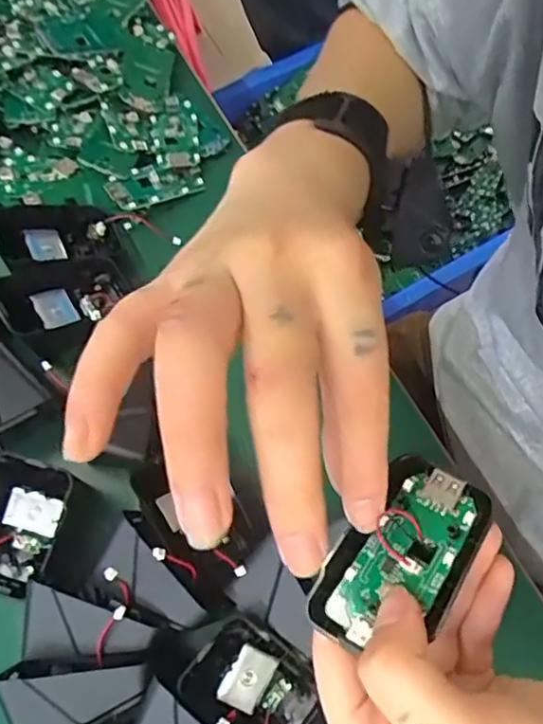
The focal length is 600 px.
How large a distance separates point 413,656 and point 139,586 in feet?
0.552

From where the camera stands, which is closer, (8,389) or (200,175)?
(8,389)

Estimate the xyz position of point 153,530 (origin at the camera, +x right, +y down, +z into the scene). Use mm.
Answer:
(-56, 85, 305)

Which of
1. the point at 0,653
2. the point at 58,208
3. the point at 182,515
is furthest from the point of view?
the point at 58,208

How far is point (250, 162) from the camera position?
0.871ft

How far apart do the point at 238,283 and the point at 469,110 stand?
275mm

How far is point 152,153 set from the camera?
0.458 metres

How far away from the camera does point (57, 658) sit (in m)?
0.295

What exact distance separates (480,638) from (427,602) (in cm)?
4.5

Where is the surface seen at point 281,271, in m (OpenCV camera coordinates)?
(0.004, -0.025, 0.179)

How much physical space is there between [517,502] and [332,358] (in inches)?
10.79

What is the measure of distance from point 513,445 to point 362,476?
0.250m

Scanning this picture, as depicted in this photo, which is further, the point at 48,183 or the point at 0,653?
the point at 48,183

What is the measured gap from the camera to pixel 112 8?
0.515 meters

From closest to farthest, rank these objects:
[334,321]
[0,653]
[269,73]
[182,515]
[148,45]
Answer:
[182,515]
[334,321]
[0,653]
[148,45]
[269,73]

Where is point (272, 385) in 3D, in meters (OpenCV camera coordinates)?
(0.001, 0.007, 0.156)

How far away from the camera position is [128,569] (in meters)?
0.296

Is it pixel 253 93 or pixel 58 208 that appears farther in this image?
pixel 253 93

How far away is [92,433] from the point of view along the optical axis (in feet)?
0.548

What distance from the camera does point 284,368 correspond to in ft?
0.518

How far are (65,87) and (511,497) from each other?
422mm

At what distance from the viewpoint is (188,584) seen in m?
0.294

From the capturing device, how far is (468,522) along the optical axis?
0.195 meters
